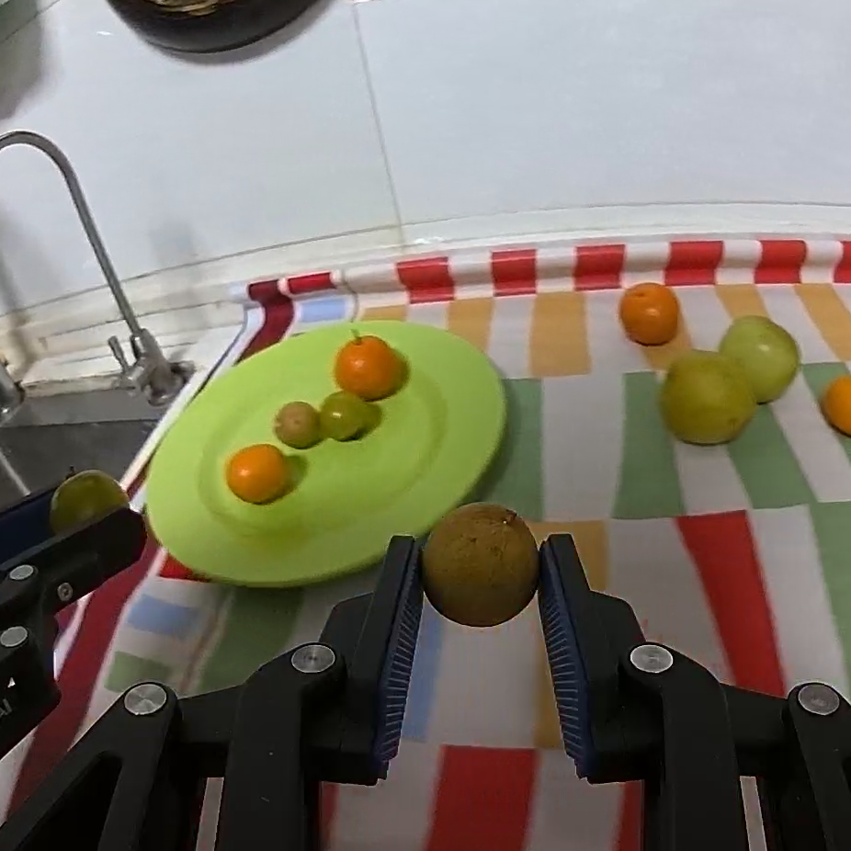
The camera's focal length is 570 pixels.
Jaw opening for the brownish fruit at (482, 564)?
That'd be about 0.9 inches.
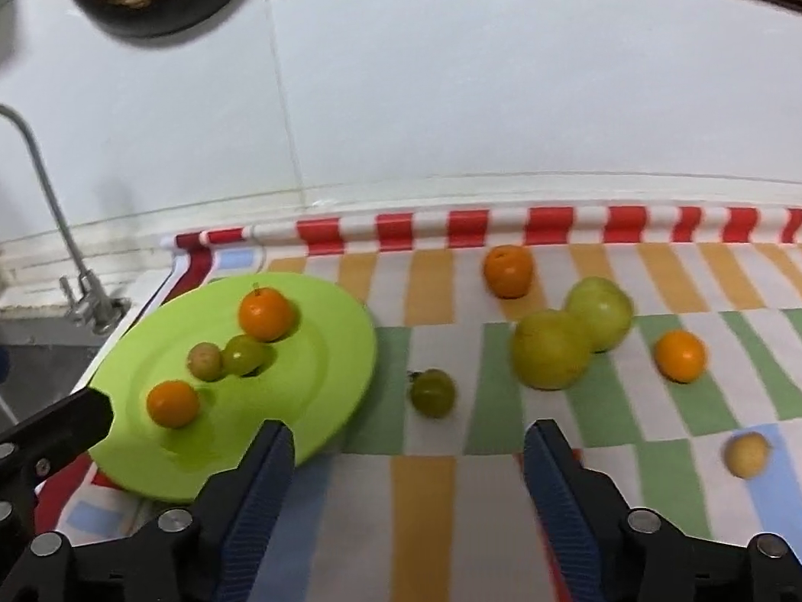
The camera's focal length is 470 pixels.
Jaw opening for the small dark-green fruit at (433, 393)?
That'd be about 1.1 inches.
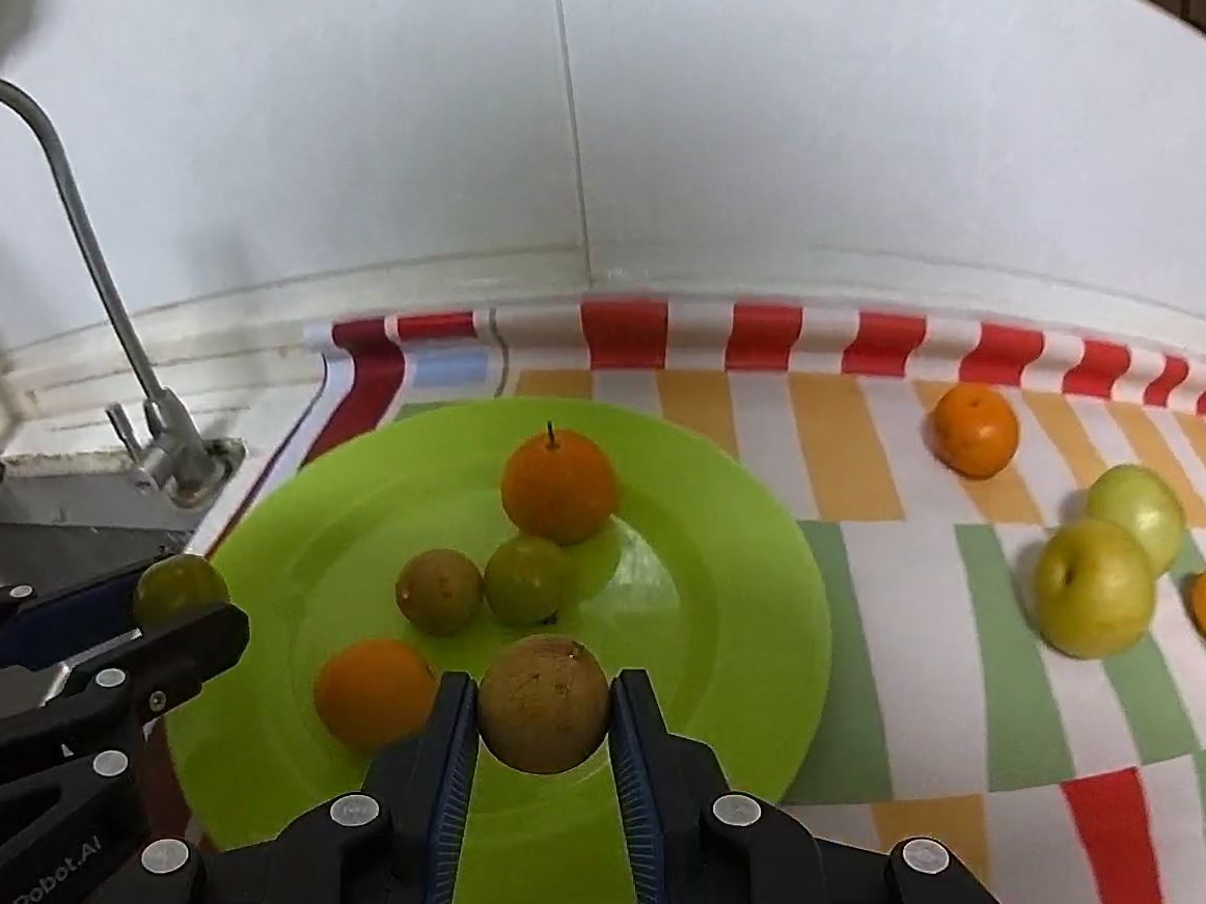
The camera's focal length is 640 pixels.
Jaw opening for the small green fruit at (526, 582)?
That'd be about 1.0 inches.
